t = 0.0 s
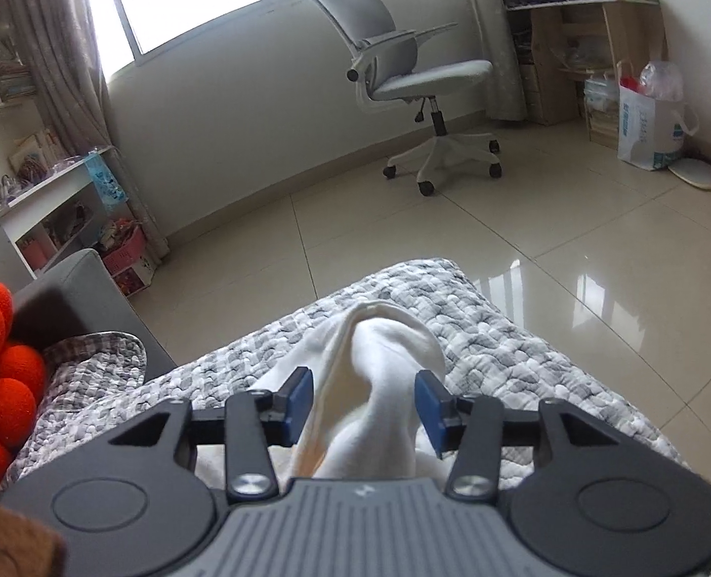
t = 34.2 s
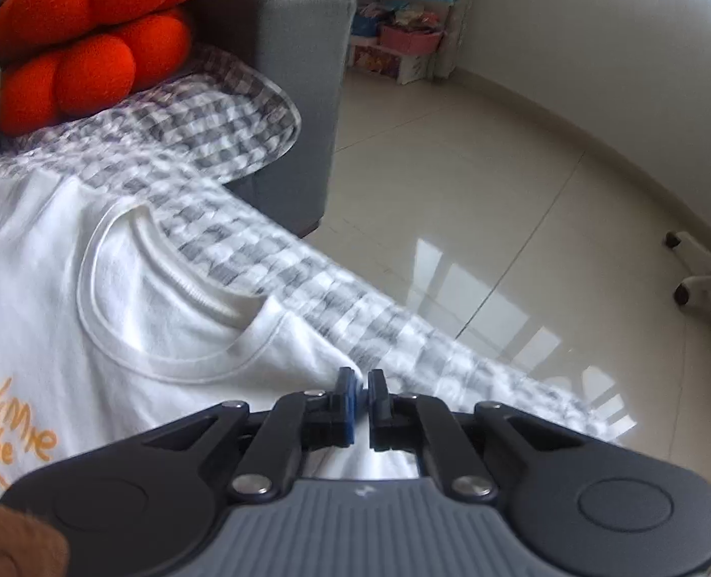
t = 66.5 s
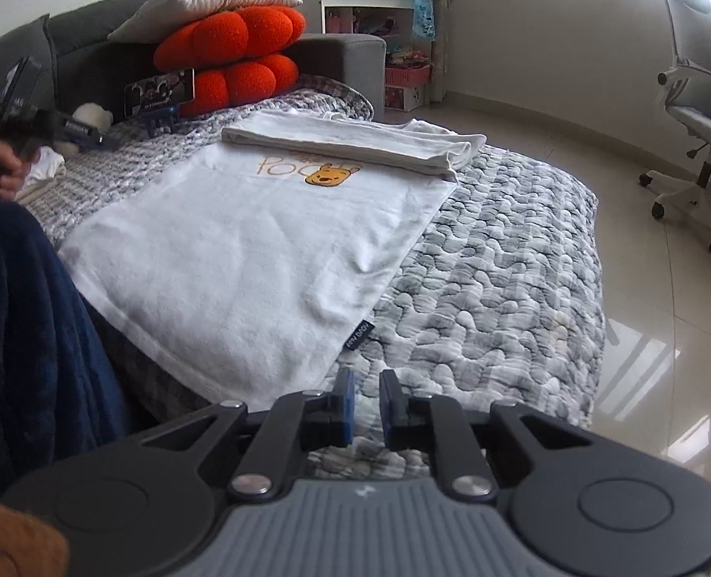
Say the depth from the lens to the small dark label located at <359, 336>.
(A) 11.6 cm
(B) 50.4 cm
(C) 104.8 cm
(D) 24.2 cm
D
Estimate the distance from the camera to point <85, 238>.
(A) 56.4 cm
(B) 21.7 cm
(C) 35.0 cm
C
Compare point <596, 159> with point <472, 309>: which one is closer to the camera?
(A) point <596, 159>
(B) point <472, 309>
B
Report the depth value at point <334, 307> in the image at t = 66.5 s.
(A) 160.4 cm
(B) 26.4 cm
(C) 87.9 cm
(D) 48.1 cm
B
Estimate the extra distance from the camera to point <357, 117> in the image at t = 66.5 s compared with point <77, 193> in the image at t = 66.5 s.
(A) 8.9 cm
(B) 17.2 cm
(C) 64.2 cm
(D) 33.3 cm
D
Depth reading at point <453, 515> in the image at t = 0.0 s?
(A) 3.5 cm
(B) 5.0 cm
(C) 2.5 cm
B
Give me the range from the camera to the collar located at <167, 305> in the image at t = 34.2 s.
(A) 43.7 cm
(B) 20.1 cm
B
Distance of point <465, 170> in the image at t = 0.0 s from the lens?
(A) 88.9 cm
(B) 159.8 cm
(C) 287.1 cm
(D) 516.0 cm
B
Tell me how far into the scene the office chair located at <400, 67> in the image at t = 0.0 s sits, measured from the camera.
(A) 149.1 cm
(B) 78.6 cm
A
